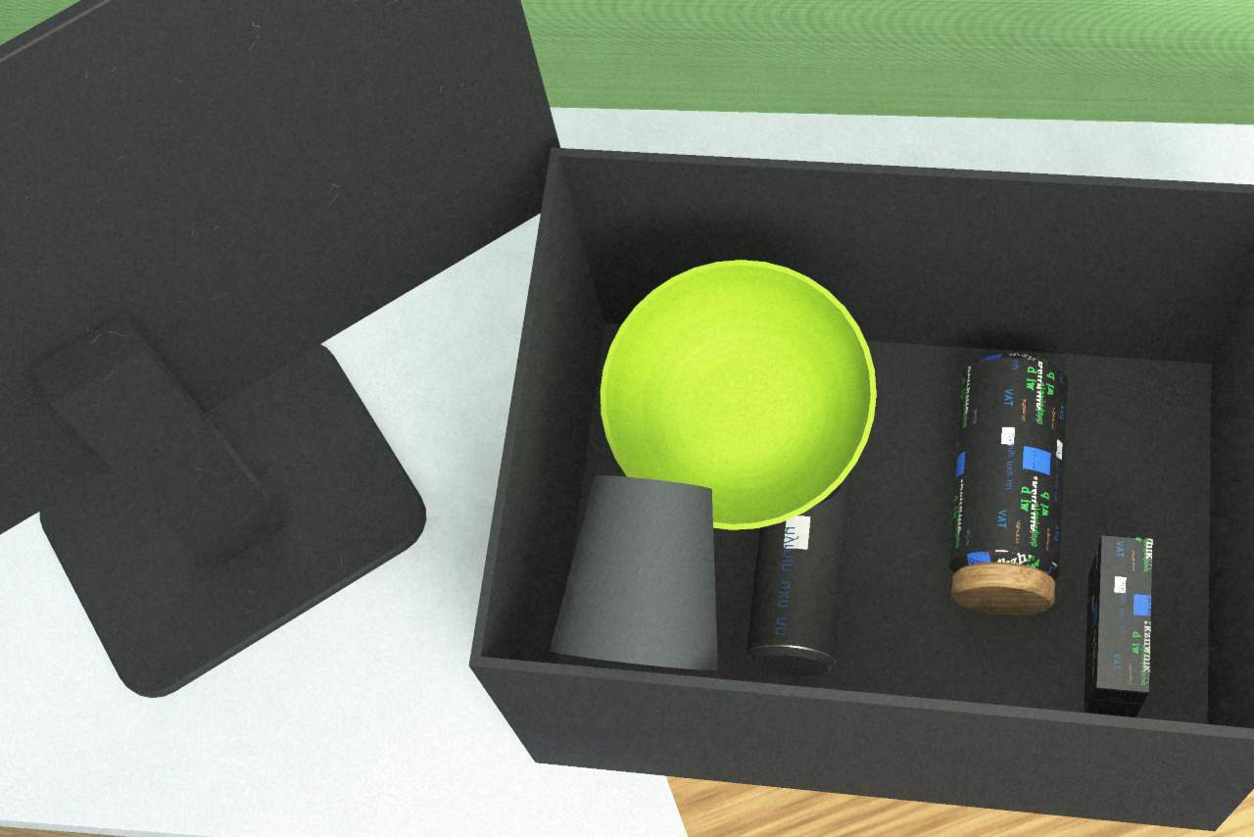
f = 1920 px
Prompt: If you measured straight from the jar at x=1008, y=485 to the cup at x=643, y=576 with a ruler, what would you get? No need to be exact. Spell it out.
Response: twenty-eight centimetres

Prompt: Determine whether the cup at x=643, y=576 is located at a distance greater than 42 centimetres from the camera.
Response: yes

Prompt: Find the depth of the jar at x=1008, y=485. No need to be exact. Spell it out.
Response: one hundred thirteen centimetres

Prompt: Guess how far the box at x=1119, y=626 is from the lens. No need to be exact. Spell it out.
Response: one hundred eight centimetres

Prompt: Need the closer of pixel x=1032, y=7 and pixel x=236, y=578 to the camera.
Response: pixel x=236, y=578

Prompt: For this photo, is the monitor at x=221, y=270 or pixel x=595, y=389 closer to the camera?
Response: the monitor at x=221, y=270

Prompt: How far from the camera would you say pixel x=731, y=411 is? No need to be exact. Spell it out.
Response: one hundred eight centimetres

